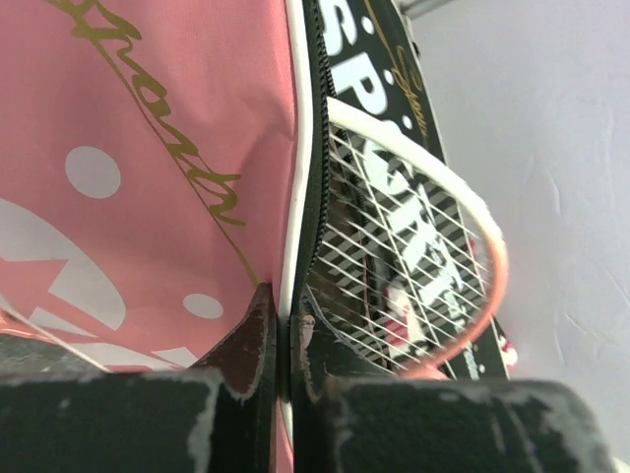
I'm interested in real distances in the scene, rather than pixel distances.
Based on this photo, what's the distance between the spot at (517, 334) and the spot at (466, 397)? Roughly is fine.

Approximately 0.83 m.

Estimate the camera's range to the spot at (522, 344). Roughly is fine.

Approximately 0.77 m.

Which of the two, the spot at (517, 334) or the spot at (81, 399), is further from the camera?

The spot at (517, 334).

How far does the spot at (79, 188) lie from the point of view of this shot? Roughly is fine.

Approximately 0.16 m.

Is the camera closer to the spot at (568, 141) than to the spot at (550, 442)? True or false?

False.

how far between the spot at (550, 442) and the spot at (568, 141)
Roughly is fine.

Approximately 0.73 m.

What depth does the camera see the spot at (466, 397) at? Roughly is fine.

Approximately 0.03 m.

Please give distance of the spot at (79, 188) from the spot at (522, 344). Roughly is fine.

Approximately 0.79 m.

